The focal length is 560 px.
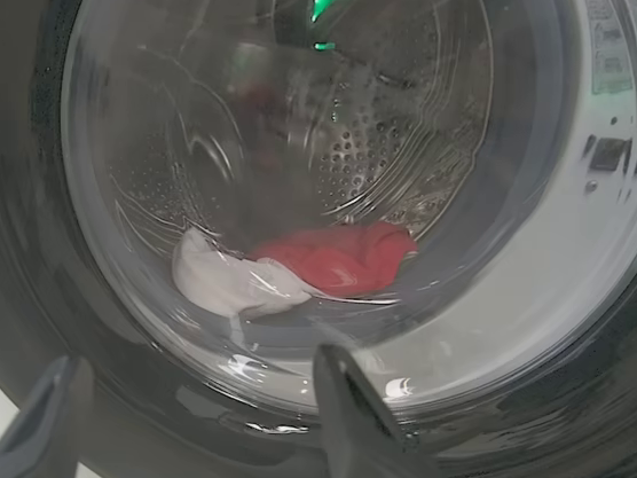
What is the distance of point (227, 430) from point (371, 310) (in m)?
0.14

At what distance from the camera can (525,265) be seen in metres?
0.42

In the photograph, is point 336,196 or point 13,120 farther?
point 336,196

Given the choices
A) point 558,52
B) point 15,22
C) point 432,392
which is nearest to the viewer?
point 15,22

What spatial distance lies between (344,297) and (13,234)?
23.6 centimetres

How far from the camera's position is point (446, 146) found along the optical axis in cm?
39.4

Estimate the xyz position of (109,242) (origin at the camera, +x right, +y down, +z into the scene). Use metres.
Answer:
(-0.131, 0.002, 0.338)

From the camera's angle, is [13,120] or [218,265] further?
[218,265]

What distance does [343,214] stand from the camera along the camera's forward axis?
414 mm

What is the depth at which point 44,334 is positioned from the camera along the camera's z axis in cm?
30.3

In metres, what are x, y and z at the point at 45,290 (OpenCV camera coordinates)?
(-0.155, 0.029, 0.300)

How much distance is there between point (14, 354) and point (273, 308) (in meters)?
0.18

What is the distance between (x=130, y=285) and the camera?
0.35 metres

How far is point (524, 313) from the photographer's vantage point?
431 millimetres

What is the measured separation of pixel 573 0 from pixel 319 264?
0.22m

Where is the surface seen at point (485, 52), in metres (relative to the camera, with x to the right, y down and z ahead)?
(0.096, -0.111, 0.362)

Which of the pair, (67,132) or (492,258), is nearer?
(67,132)

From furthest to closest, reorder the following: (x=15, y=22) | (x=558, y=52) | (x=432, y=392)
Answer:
(x=432, y=392) > (x=558, y=52) > (x=15, y=22)

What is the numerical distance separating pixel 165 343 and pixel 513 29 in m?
0.28

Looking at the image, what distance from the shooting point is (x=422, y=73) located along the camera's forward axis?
0.37 metres

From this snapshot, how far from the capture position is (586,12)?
1.124 feet

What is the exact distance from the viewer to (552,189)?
393mm

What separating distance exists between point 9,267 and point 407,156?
0.855ft
